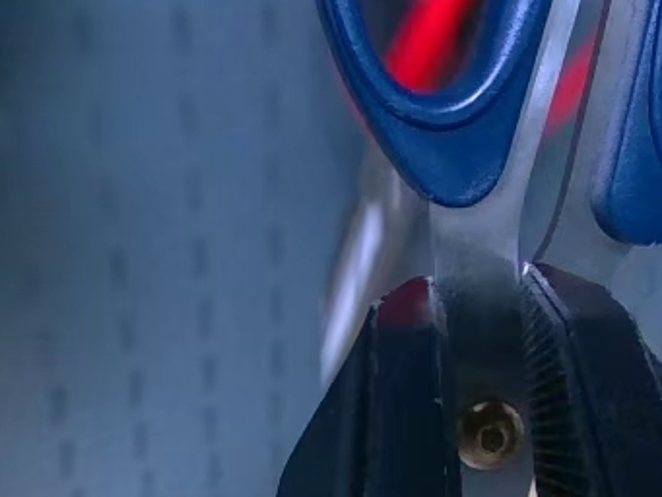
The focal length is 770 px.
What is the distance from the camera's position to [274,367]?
0.296 meters

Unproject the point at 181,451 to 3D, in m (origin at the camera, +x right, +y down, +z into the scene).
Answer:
(-0.057, 0.078, 0.305)

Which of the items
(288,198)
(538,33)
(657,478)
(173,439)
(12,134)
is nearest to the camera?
(657,478)

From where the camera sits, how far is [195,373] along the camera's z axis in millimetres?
286

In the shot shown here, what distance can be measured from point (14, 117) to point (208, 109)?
52 mm

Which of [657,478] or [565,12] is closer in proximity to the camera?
[657,478]

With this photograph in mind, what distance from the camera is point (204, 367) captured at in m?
0.286

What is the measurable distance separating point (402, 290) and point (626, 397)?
31 mm

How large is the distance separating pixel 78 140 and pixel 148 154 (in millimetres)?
20

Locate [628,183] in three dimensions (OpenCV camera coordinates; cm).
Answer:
(3.7, -0.8, 9.2)

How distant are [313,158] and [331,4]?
0.167m

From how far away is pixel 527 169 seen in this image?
93 millimetres

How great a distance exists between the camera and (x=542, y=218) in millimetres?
97

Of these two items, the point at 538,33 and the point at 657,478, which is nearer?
the point at 657,478

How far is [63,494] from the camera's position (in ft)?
0.980

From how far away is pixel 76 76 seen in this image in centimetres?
21.5

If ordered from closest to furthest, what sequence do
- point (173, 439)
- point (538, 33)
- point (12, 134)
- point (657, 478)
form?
point (657, 478), point (538, 33), point (12, 134), point (173, 439)

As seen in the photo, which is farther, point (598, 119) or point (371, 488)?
point (598, 119)

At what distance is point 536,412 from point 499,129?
34 millimetres

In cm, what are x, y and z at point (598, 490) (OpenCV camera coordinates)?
(2.2, 2.0, 6.2)

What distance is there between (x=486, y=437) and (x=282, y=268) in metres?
0.179

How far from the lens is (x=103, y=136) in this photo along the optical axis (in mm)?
227

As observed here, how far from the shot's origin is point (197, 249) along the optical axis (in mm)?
257
